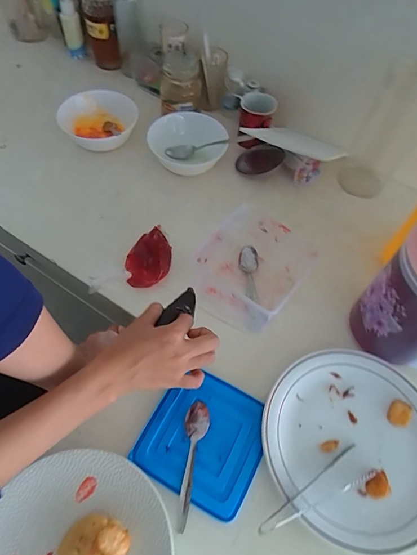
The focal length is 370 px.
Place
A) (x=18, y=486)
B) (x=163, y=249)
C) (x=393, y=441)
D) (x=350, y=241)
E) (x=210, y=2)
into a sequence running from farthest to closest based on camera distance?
(x=210, y=2), (x=350, y=241), (x=163, y=249), (x=393, y=441), (x=18, y=486)

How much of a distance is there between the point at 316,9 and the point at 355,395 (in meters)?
0.57

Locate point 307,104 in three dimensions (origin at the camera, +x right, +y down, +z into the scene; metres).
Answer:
(0.210, -0.365, 0.776)

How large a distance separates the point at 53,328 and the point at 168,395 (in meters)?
0.19

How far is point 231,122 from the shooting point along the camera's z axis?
0.75 metres

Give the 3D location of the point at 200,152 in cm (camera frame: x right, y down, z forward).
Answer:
(-1.4, -22.8, 66.9)

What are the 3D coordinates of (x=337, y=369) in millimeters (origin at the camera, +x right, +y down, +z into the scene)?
(171, 122, 488)

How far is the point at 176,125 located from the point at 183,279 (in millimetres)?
313

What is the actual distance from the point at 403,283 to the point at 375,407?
0.17m

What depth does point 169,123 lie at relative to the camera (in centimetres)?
67.8

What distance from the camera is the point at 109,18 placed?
730 millimetres

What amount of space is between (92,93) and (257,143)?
33.4 cm

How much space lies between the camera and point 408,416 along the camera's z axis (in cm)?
46.2

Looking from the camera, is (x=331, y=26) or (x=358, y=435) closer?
(x=358, y=435)

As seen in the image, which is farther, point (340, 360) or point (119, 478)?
point (340, 360)

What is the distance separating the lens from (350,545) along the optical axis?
15.13 inches

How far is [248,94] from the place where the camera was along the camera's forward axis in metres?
0.66

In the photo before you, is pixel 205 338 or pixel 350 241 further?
pixel 350 241

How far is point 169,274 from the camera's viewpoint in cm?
55.1

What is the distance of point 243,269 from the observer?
0.57 metres

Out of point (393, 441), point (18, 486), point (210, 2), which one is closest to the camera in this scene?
point (18, 486)

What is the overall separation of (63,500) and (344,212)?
1.986 ft

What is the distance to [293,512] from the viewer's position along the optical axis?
0.39m
